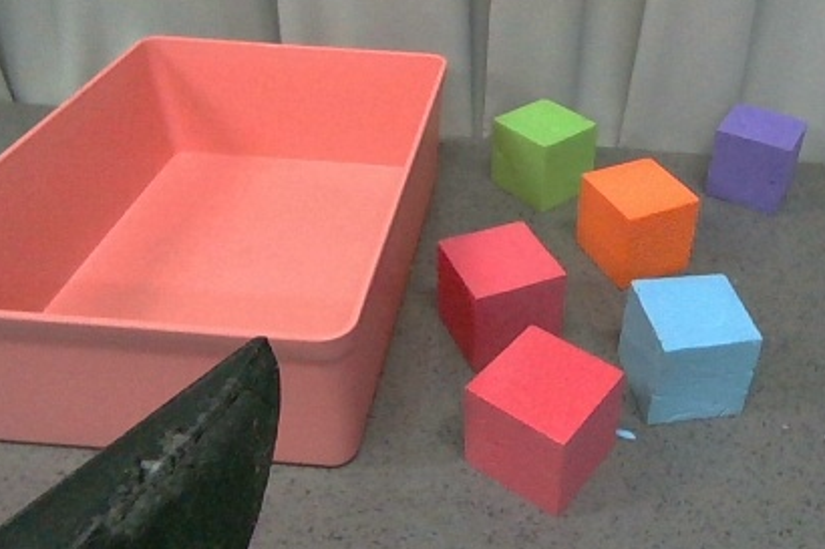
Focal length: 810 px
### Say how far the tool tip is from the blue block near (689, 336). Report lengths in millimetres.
345

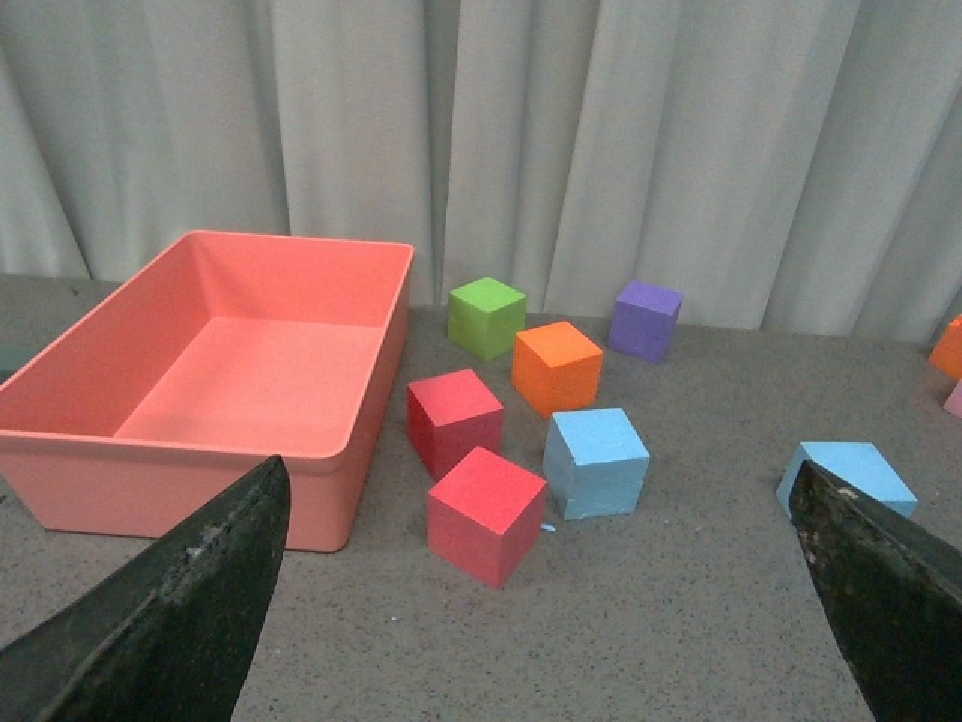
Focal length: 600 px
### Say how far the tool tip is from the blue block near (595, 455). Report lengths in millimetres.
345

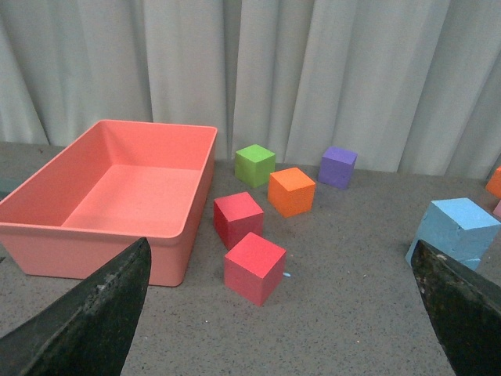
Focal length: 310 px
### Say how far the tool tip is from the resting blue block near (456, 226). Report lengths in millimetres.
373

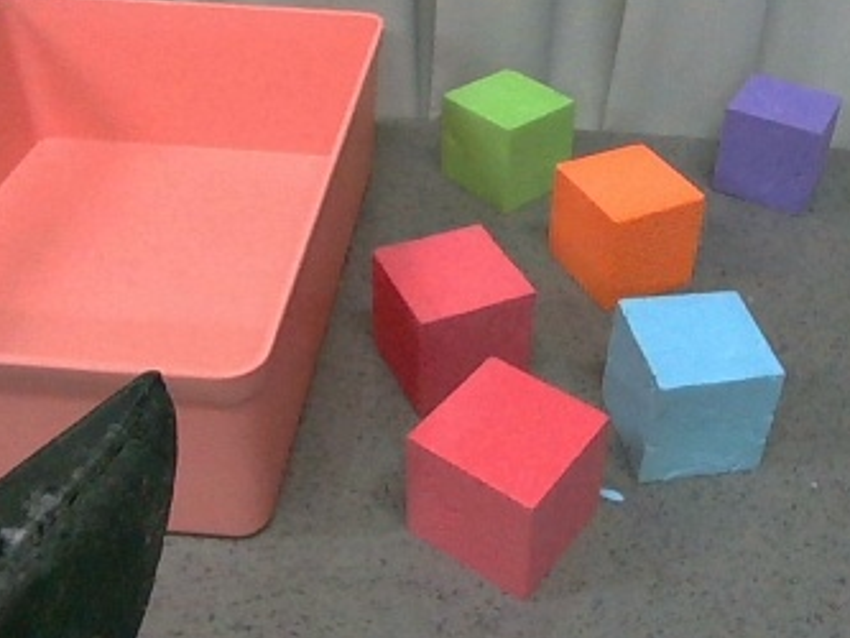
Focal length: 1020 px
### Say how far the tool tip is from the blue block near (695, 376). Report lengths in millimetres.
341

